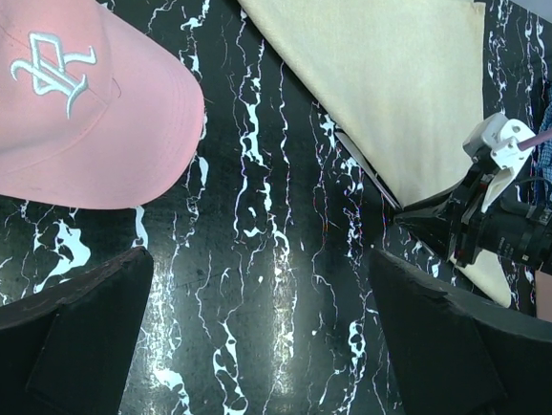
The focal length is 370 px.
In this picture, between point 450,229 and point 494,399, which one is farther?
point 450,229

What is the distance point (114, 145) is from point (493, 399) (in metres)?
0.27

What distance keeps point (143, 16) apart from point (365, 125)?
0.867ft

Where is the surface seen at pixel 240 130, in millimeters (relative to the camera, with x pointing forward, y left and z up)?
(371, 36, 76)

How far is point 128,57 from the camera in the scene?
26.9 centimetres

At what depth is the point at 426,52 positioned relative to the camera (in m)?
0.52

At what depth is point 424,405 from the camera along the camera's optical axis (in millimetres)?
102

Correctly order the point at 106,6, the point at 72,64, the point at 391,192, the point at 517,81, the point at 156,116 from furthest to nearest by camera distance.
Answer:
the point at 517,81 > the point at 391,192 > the point at 106,6 > the point at 156,116 > the point at 72,64

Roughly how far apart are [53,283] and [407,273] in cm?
27.4

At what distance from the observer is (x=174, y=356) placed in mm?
328

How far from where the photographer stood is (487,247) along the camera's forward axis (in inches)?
14.57

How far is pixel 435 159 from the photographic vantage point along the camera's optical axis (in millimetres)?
514

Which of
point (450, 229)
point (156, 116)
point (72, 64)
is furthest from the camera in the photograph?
point (450, 229)

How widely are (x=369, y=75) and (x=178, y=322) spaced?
35.6 centimetres

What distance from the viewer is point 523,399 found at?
65 millimetres

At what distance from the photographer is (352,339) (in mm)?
432

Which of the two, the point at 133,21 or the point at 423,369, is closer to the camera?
the point at 423,369

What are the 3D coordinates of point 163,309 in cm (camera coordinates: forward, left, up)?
(32.5, 9.9, -9.0)

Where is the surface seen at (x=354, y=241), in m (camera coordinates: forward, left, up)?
(0.439, -0.092, -0.040)

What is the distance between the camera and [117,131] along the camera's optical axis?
0.875 feet

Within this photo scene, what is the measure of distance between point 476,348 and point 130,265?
0.10 m

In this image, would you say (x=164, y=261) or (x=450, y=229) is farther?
(x=450, y=229)

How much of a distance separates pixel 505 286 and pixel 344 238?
30.8 cm
